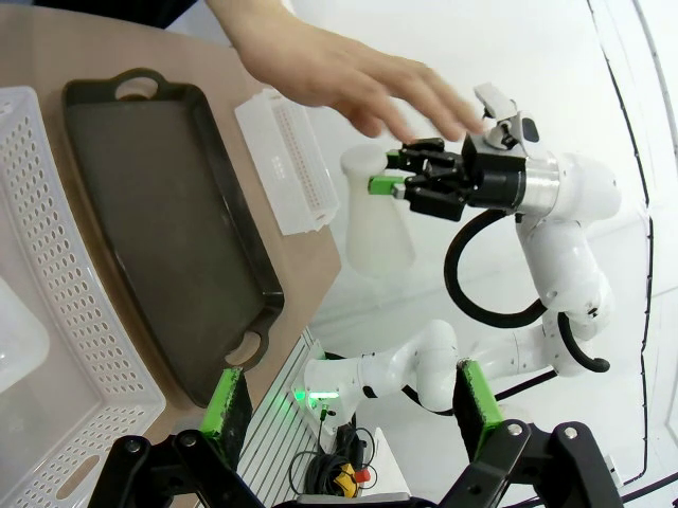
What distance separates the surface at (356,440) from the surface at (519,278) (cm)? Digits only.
120.4

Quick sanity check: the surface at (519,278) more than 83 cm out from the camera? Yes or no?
Yes

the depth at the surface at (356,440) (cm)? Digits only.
116.9

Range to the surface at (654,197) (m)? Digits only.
1.285

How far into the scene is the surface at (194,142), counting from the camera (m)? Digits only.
0.536

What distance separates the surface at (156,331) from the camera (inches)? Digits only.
14.3

